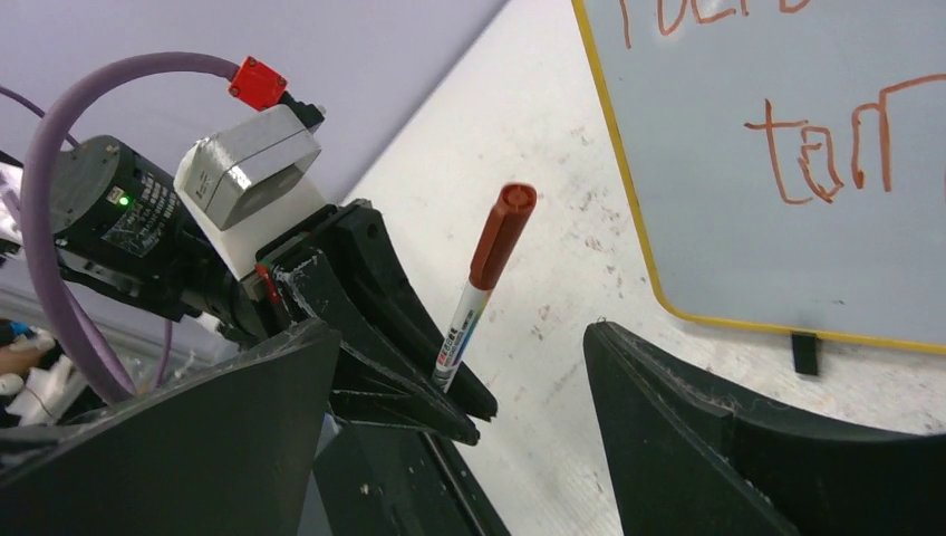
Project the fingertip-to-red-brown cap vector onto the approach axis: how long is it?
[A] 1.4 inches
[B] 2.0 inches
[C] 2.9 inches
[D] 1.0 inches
D
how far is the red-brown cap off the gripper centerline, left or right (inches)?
right: 0.6 inches
